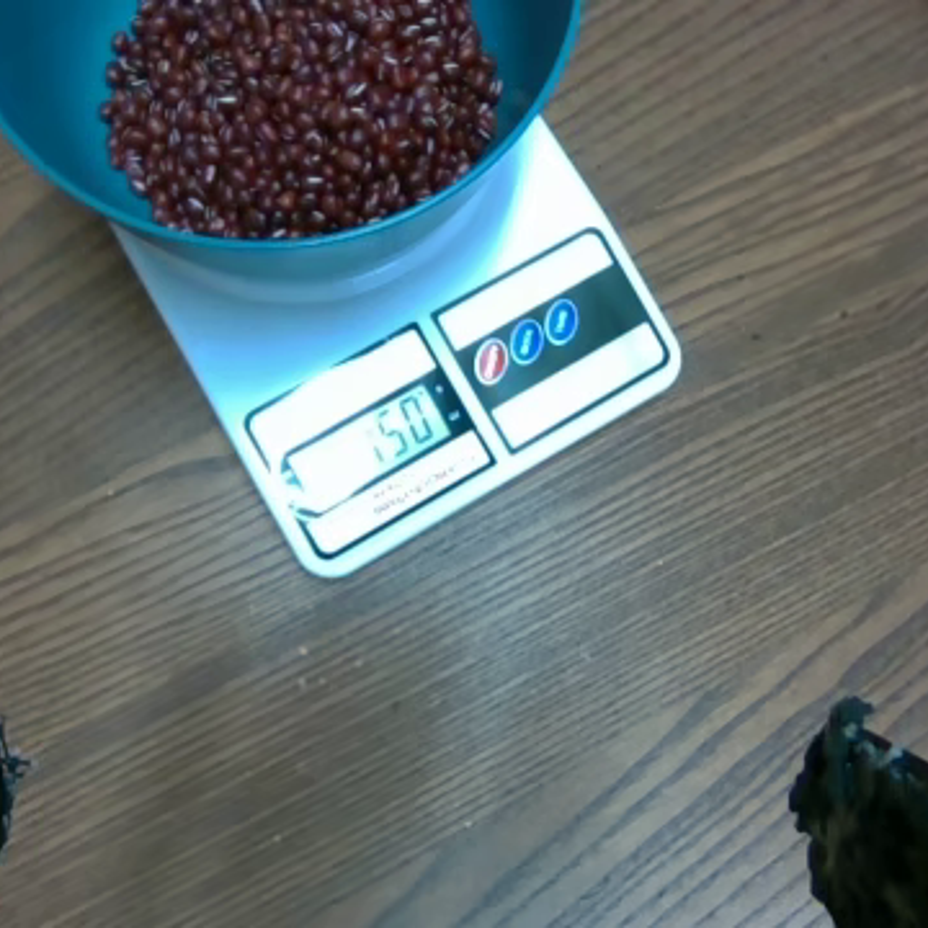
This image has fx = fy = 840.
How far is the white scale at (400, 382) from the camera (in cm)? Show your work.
Physical size ≈ 15.2 cm
Edge pixels: (217, 411), (595, 200)
Apparent size = √((595 − 217)² + (411 − 200)²) = 433 px
Depth = focal length × physical size ÷ apparent size = 840 × 15.2 ÷ 433 = 29.5 cm
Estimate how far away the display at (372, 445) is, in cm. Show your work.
Physical size ≈ 5.3 cm
Edge pixels: (300, 486), (437, 409)
Apparent size = √((437 − 300)² + (486 − 409)²) = 157 px
Depth = focal length × physical size ÷ apparent size = 840 × 5.3 ÷ 157 = 28.4 cm
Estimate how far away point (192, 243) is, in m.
0.207
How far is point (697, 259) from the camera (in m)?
0.320
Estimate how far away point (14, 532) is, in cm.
29.3
